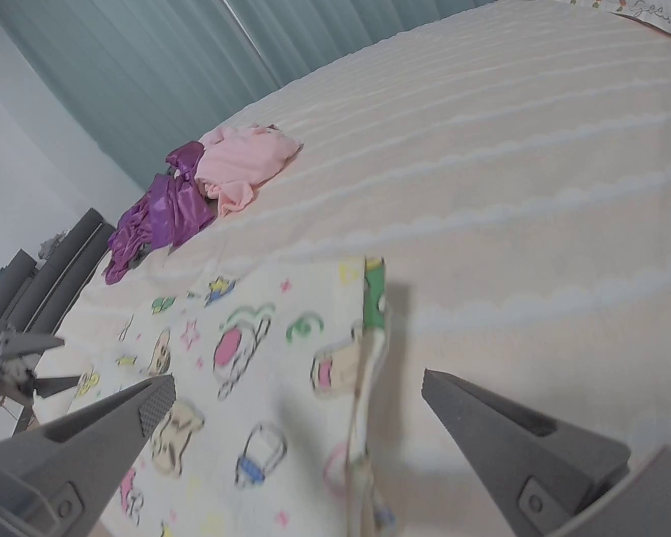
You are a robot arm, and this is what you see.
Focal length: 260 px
Prompt: What's the camera depth reading for the spot at (x=226, y=25) in cm? Roughly is fine. Format: JSON
Response: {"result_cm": 99}

Prompt: Tell me the distance from the viewpoint to the spot at (x=221, y=56). (Unit: cm) Roughly is fine. Format: JSON
Response: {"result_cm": 112}

Prompt: does the spot at (x=170, y=257) exceed 17 cm in distance from the camera
Format: JSON
Response: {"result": true}

Prompt: Give the range difference of the spot at (x=292, y=257) relative to the spot at (x=402, y=291). (Unit: cm) Roughly is fine. Format: JSON
Response: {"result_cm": 8}

Prompt: What is the true 3D distance from the spot at (x=402, y=291) to the spot at (x=226, y=25) in cm? Roughly is fine. Format: JSON
Response: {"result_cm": 166}

